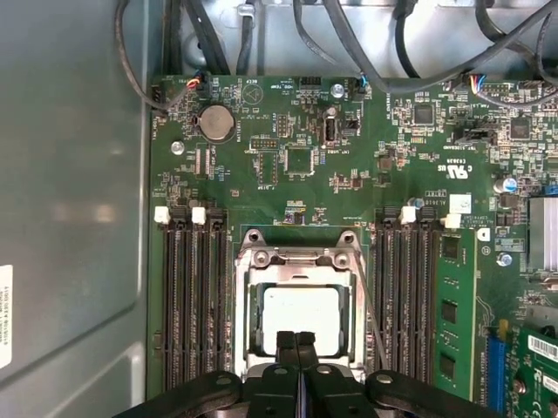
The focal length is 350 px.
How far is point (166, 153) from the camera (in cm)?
20.6
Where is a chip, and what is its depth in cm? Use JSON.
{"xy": [450, 243], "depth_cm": 18.6}
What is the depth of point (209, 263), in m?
0.204
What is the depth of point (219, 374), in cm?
11.0
